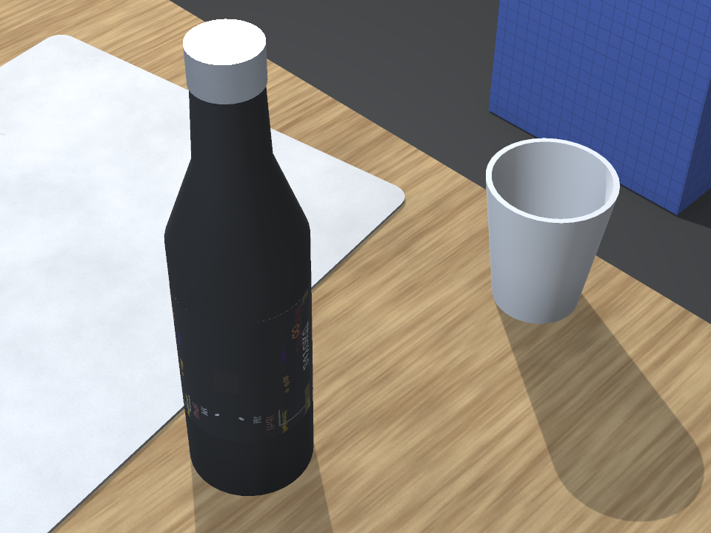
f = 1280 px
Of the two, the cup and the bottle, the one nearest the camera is the bottle.
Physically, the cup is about 0.10m in length.
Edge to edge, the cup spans 0.06m.
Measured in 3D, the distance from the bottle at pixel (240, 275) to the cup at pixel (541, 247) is 0.19m.
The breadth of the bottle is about 0.06m.
